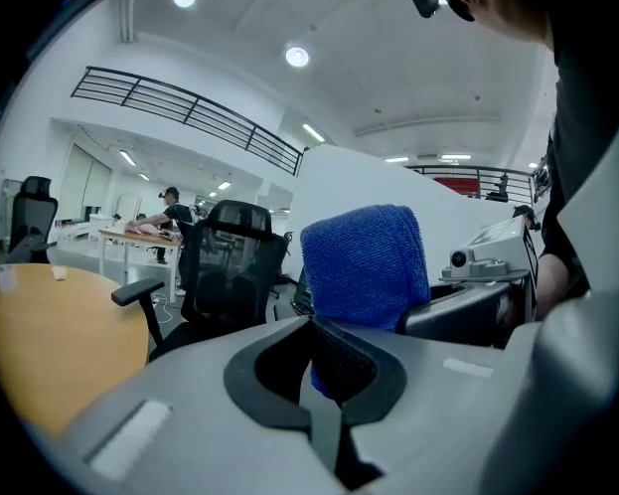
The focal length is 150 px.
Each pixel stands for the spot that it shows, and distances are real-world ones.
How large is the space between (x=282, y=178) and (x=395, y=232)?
4.23 metres

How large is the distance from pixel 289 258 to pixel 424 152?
6576 mm

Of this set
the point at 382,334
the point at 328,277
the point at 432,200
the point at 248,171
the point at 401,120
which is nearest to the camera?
the point at 382,334

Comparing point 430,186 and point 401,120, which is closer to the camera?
point 430,186

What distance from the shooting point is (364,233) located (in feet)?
0.29

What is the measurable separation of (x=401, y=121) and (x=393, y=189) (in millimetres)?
4116

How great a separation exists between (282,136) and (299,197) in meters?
2.10

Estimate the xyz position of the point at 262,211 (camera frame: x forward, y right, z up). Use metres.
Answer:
(0.766, -0.249, 0.193)

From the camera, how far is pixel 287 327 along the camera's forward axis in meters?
0.09

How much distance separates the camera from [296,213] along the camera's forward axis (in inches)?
147.85

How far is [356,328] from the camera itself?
8.6 centimetres

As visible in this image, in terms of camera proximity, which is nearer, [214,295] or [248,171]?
[214,295]

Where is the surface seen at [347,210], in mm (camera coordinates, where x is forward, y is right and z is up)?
(2714, 709, 701)

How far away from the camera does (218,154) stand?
8.493 feet

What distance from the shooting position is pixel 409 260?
0.274ft

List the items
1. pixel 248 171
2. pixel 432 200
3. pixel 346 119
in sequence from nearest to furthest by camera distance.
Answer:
pixel 432 200 → pixel 248 171 → pixel 346 119

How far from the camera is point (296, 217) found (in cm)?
373.0

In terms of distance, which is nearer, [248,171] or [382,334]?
[382,334]

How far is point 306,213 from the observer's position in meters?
3.48

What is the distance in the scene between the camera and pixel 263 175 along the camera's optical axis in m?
3.42

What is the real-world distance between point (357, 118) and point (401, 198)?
4.50 m

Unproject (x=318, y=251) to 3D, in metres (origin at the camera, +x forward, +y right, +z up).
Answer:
(0.095, 0.006, -0.003)

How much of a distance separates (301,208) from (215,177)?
2.81 m
